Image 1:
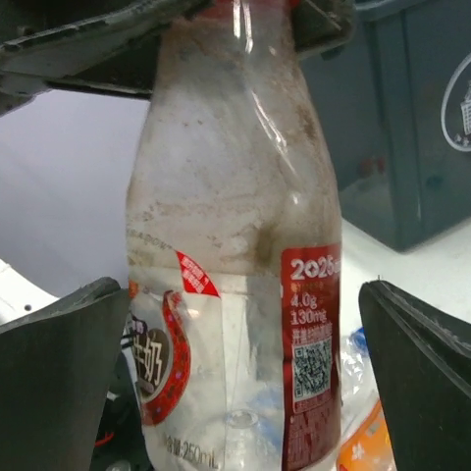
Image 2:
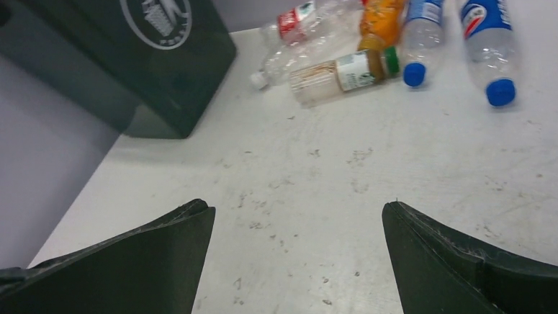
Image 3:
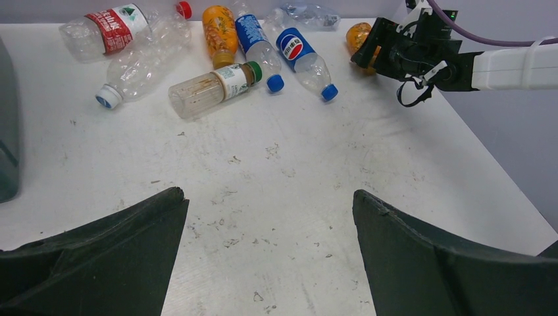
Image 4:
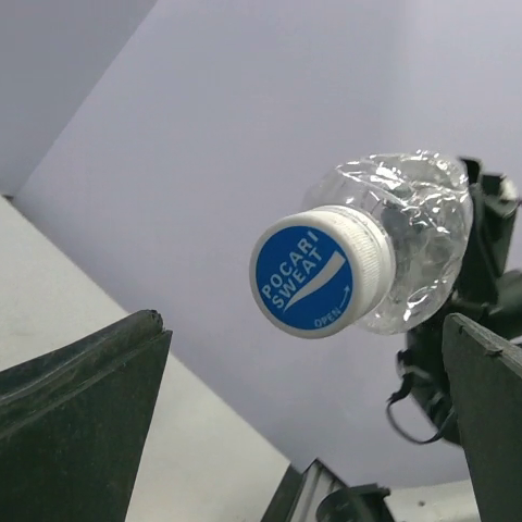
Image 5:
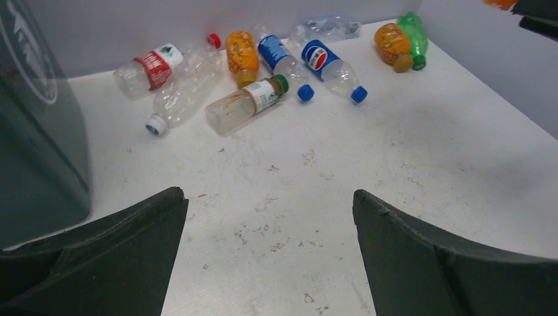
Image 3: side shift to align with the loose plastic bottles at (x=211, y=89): Left by 0.11 metres.
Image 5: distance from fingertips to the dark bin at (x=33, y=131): 0.27 metres.
